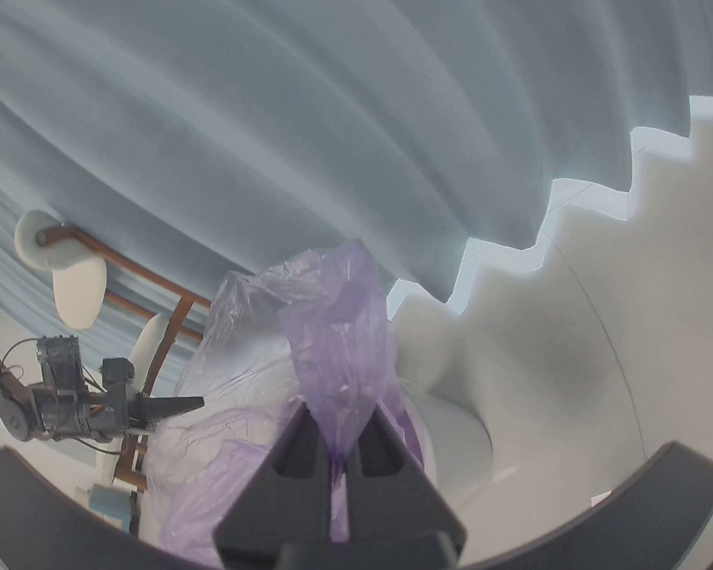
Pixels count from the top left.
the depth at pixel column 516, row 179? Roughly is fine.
26cm
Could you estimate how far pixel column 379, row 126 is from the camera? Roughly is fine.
26cm
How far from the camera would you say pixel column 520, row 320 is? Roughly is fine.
35cm
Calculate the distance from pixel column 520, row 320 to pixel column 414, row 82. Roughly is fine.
37cm
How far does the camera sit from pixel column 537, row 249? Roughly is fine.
36cm
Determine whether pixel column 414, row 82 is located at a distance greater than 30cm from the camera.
no
